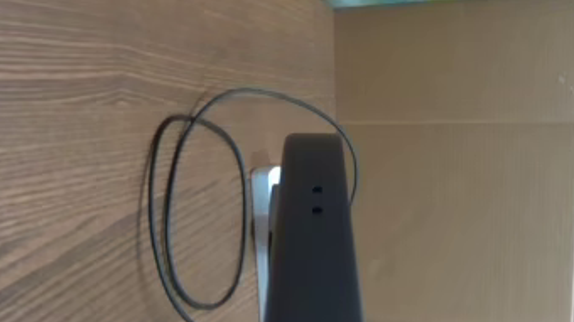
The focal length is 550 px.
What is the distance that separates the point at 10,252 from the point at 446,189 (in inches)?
31.53

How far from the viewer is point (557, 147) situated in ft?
3.004

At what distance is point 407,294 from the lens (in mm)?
1039

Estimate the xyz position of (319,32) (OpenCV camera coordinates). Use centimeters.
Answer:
(5.8, -21.8, 94.5)

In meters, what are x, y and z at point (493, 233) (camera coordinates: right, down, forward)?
(0.374, 0.131, 0.967)

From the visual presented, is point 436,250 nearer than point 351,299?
No

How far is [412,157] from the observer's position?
1.006 m

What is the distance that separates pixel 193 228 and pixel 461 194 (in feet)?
1.981

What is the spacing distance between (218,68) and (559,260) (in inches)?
27.80

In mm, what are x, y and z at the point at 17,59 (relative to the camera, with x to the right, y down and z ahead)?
(-162, -61, 341)

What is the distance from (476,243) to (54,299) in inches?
31.34

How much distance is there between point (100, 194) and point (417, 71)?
27.99 inches

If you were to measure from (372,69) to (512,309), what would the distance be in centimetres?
51.0

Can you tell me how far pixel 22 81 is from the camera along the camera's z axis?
0.345m

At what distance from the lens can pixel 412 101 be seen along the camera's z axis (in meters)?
0.994

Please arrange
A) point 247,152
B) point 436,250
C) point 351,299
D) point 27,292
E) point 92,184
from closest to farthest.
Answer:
point 351,299 < point 27,292 < point 92,184 < point 247,152 < point 436,250

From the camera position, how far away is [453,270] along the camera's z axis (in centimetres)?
100.1

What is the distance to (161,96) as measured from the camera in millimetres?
489

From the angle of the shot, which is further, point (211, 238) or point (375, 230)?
point (375, 230)

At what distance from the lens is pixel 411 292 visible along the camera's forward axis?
103.7 cm

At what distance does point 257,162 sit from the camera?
689 millimetres

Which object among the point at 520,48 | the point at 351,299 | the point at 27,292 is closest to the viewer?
the point at 351,299

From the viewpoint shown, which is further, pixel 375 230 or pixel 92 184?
pixel 375 230
